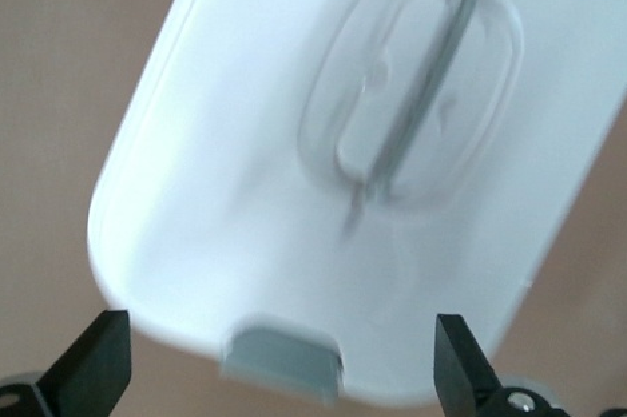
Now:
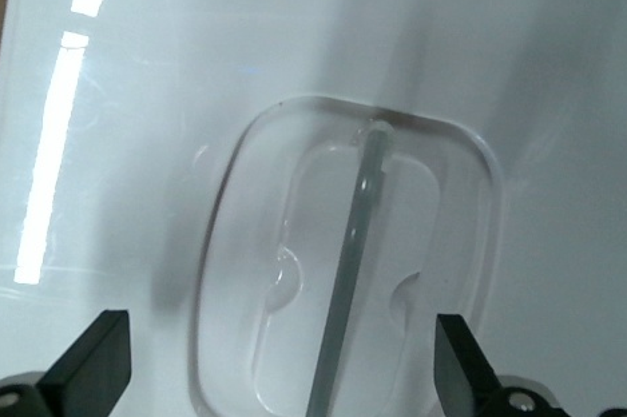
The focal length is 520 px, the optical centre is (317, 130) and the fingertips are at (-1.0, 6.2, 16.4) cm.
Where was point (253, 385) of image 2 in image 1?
[338, 143]
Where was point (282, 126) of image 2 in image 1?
out of view
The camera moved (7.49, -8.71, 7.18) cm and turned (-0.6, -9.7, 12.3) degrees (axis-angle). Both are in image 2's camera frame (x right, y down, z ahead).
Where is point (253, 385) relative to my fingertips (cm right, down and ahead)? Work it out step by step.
Same point in image 1: (338, 143)
Lens distortion: small
Corrected for the turn = (338, 143) rotated by (0.6, 9.7, -12.3) degrees = (429, 123)
Shift in y = 123 − 385 = -262 px
Pixels from centre = 123 − 130 = -7 px
Depth = (focal length × move down − pixels from centre × move ahead) ÷ shift = (520 × (-8.71) − (-7) × 7.18) ÷ (-262) = (-4529.2 − (-50.26)) ÷ (-262) = -4478.94 ÷ (-262) = 17.1 cm
Right of the camera = (x − centre x) × depth ÷ focal length = (253 − 317) × 17.1 ÷ 520 = -2.1 cm
Down from the camera = (y − centre y) × depth ÷ focal length = (385 − 130) × 17.1 ÷ 520 = 8.4 cm
From the fingertips = (right, down, depth) − fingertips = (-2.1, 8.4, 17.1) − (-1.0, 6.2, 16.4) = (-1.1, 2.2, 0.7) cm
Is that point where the fingertips would close? no
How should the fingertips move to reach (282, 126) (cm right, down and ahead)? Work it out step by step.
Same point in image 1: out of view, so can't triangulate
Estimated depth ≈ 16.4 cm
Right of the camera = (x − centre x) × depth ÷ focal length = (282 − 317) × 16.4 ÷ 520 = -1.1 cm
Down from the camera = (y − centre y) × depth ÷ focal length = (126 − 130) × 16.4 ÷ 520 = -0.1 cm
From the fingertips = (right, down, depth) − fingertips = (-1.1, -0.1, 16.4) − (-1.0, 6.2, 16.4) = (-0.1, -6.3, 0.0) cm
Is that point where the fingertips would close? no
